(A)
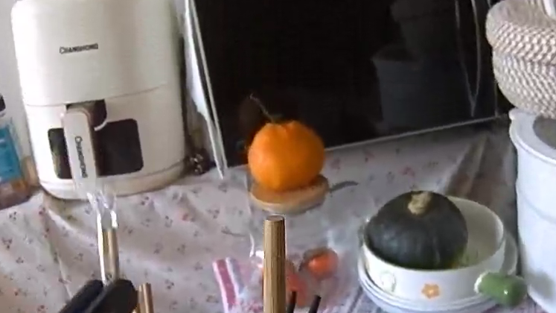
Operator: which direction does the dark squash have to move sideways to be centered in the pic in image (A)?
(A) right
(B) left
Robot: B
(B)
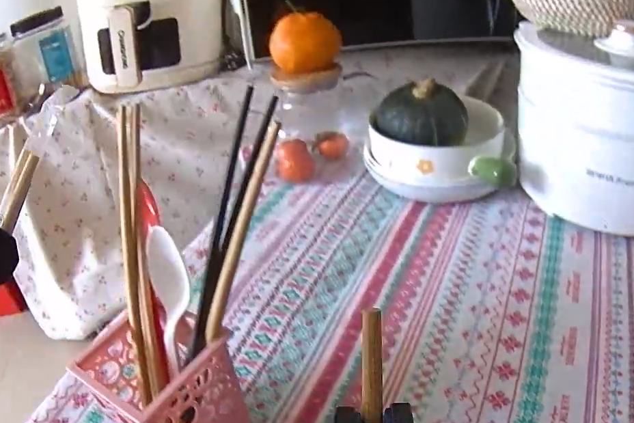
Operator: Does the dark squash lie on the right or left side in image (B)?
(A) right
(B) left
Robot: A
